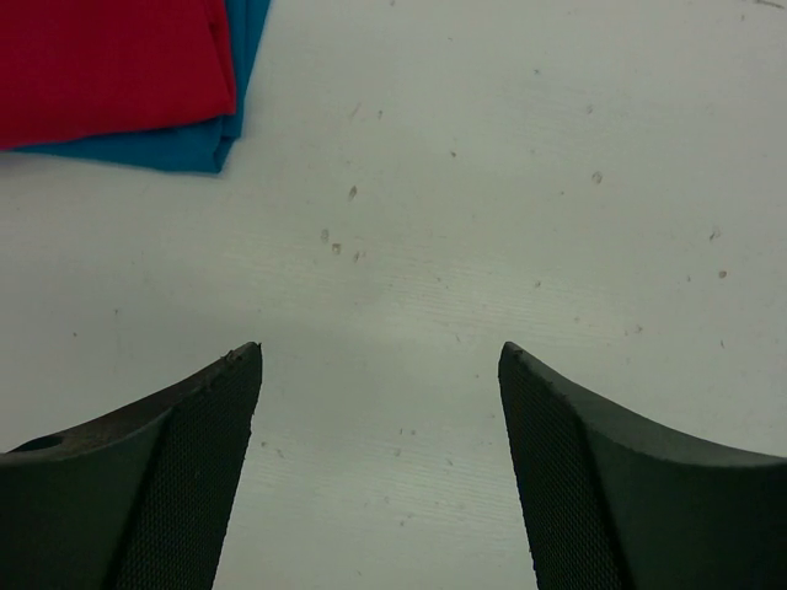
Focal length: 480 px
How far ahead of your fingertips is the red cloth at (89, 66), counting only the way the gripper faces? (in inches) 8.2 inches
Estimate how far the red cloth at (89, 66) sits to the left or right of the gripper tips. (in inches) 6.8 inches to the left
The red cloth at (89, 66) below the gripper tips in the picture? no
